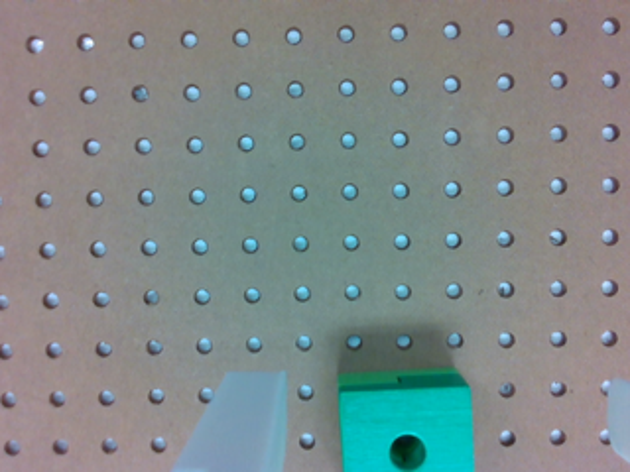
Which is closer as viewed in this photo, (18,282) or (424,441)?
(424,441)

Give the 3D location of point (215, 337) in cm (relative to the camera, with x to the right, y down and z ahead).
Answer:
(-4.9, 5.0, 29.7)

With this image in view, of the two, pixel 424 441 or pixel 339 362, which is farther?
pixel 339 362

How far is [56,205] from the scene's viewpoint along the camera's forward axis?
0.294 metres

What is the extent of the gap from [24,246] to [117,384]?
0.081m

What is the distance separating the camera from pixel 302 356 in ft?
0.974

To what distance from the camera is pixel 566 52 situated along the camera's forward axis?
28.3cm

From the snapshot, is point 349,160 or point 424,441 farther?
point 349,160

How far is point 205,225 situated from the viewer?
293 mm

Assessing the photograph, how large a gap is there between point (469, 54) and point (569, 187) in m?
0.079

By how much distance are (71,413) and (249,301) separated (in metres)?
0.104

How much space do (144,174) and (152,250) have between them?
0.122 ft

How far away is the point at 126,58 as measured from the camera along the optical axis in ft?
0.939

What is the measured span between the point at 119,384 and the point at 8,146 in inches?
4.99

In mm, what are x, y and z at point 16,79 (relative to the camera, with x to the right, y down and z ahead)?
(-142, -74, 289)

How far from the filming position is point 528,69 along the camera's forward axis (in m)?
0.284

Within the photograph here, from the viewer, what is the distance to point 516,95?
285 mm

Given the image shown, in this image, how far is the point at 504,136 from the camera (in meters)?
0.287

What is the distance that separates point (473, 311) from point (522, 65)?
11.8cm

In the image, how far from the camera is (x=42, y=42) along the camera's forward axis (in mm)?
288

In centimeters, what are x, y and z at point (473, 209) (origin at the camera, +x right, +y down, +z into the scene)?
(7.5, -1.2, 29.0)
